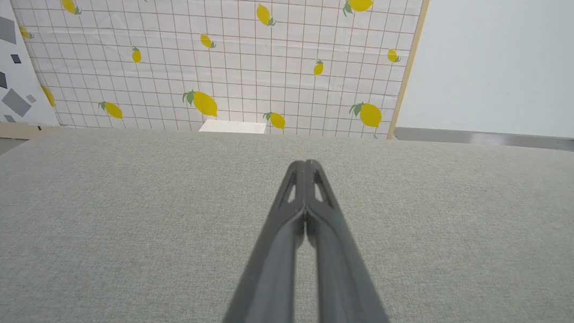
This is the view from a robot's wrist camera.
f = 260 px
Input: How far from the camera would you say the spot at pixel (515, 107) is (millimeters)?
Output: 1035 mm
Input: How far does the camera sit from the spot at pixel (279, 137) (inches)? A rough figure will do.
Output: 17 in
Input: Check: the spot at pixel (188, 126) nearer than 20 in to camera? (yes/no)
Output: no
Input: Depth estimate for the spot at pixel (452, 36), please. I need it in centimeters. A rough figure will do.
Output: 90 cm
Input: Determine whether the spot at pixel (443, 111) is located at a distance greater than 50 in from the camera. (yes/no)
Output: no
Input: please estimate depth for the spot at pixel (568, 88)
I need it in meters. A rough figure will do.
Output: 0.98 m
